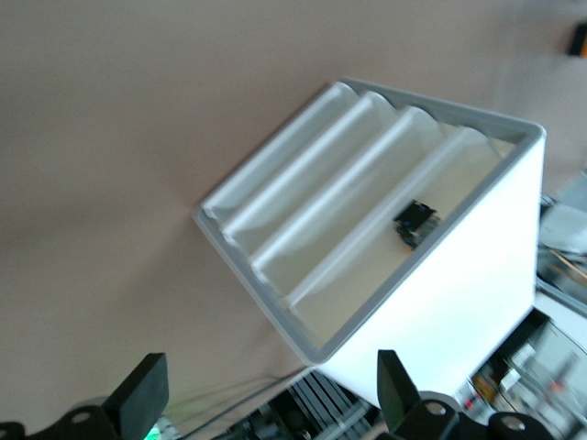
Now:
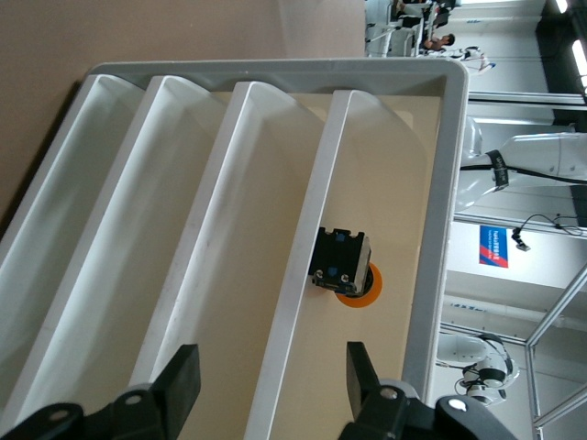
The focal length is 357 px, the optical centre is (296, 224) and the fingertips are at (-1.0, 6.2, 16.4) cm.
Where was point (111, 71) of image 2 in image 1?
[348, 82]
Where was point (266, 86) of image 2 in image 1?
[424, 113]
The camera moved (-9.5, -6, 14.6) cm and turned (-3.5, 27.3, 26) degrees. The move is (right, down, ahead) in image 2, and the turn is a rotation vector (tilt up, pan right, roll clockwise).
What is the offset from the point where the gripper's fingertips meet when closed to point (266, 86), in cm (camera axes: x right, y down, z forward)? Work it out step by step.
Match in image 1: (424, 113)
Lens distortion: small
Corrected for the turn = (424, 113) rotated by (3.5, -27.3, -26) degrees = (189, 84)
Shift in x = 189 − 266 = -77 px
Pixels from centre = 189 − 296 = -107 px
Depth = (focal length × move right − pixels from centre × move ahead) ÷ shift = (357 × (-9.5) − (-107) × 14.6) ÷ (-77) = (-3391.5 − (-1562.2)) ÷ (-77) = -1829.3 ÷ (-77) = 23.8 cm
Right of the camera = (x − centre x) × depth ÷ focal length = (266 − 296) × 23.8 ÷ 357 = -2.0 cm
Down from the camera = (y − centre y) × depth ÷ focal length = (86 − 224) × 23.8 ÷ 357 = -9.2 cm
Offset = (right, down, depth) − fingertips = (-2.0, -9.2, 23.8) − (-1.0, 6.2, 16.4) = (-1.0, -15.4, 7.4) cm
Would closing now pinch that exact spot? no
